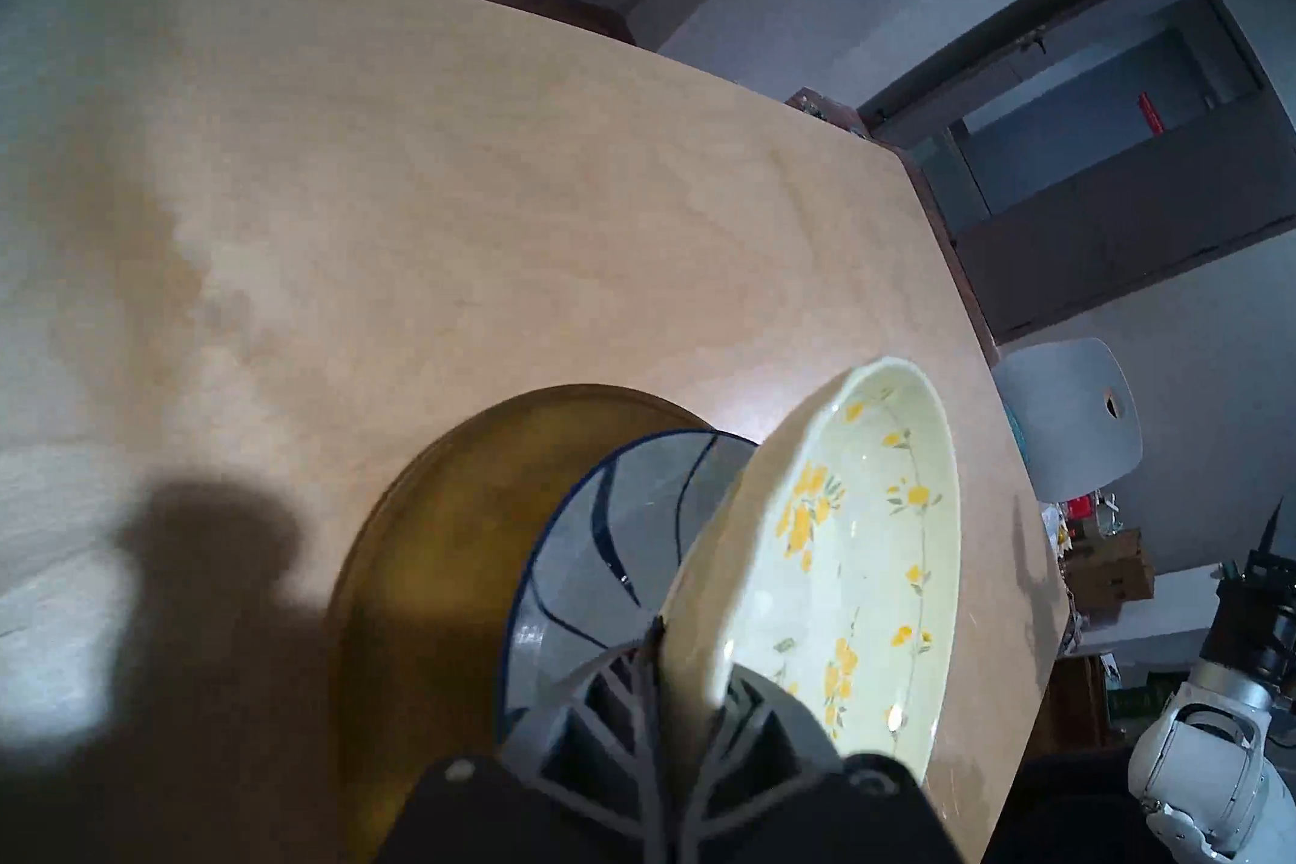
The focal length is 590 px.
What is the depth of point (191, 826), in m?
0.122
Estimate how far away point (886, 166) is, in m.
0.623
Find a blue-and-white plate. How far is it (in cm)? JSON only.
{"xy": [612, 548], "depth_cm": 22.1}
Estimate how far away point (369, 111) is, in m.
0.207
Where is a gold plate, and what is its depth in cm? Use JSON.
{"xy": [439, 552], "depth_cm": 17.0}
